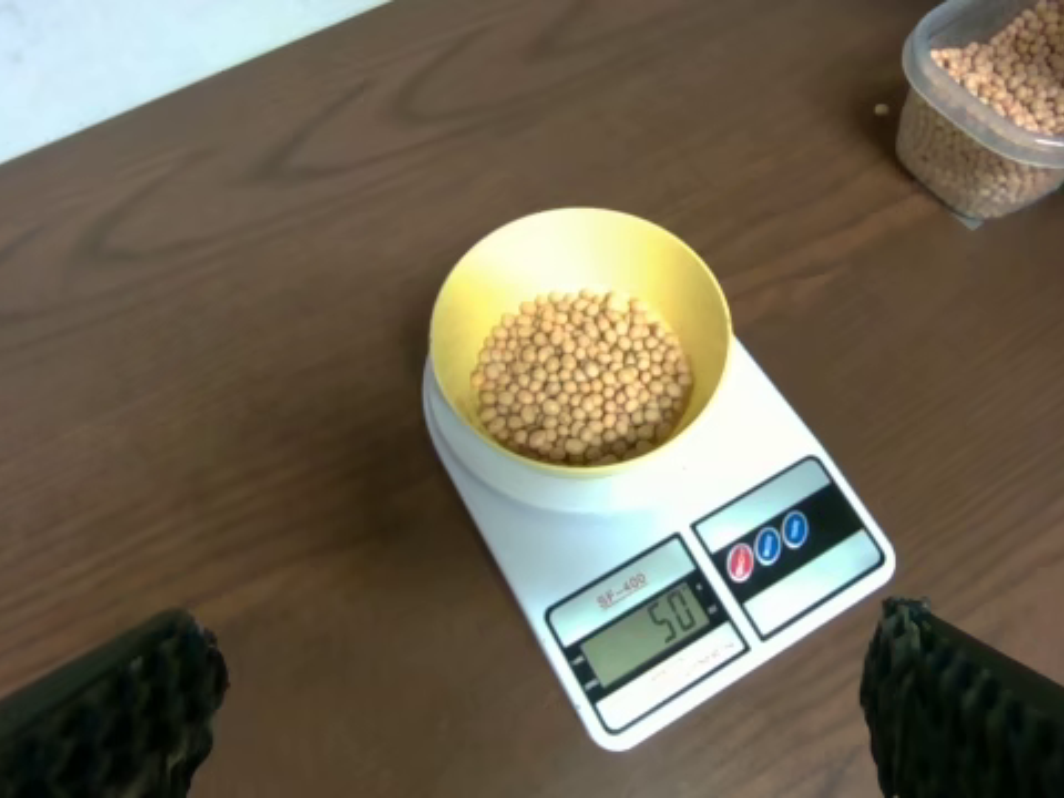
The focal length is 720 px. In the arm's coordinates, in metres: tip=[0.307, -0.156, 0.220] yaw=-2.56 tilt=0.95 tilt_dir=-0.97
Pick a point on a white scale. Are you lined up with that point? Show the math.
White scale: pixel (686, 561)
Where the gripper would land if lowered straight down: (554, 745)
Gap right in the picture ≈ 0.056 m
Gap up in the picture ≈ 0.071 m
Picture right, in the arm's axes = (cos(yaw), sin(yaw)) = (cos(-2.56), sin(-2.56)) = (-0.836, -0.549)
Picture up, in the arm's axes = (-sin(yaw), cos(yaw)) = (0.549, -0.836)
Move = gap right × picture right + gap up × picture up = 0.056 × (-0.836, -0.549) + 0.071 × (0.549, -0.836) = (-0.008, -0.090) m
Goal = tip + move = (0.307, -0.156) + (-0.008, -0.090) = (0.299, -0.246) m
Distance to move = √((-0.008)² + (-0.090)²) = 0.090 m
Lined up (within 0.02 m)? 0.090 ≥ 0.02, so no
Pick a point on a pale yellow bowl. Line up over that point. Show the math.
Pale yellow bowl: pixel (573, 247)
Where the gripper would land if lowered straight down: (554, 745)
Gap right in the picture ≈ 0.008 m
Gap up in the picture ≈ 0.197 m
Picture right, in the arm's axes = (cos(yaw), sin(yaw)) = (cos(-2.56), sin(-2.56)) = (-0.836, -0.549)
Picture up, in the arm's axes = (-sin(yaw), cos(yaw)) = (0.549, -0.836)
Move = gap right × picture right + gap up × picture up = 0.008 × (-0.836, -0.549) + 0.197 × (0.549, -0.836) = (0.101, -0.169) m
Goal = tip + move = (0.307, -0.156) + (0.101, -0.169) = (0.408, -0.325) m
Distance to move = √(0.101² + (-0.169)²) = 0.197 m
Lined up before moving (within 0.02 m)? 0.197 ≥ 0.02, so no
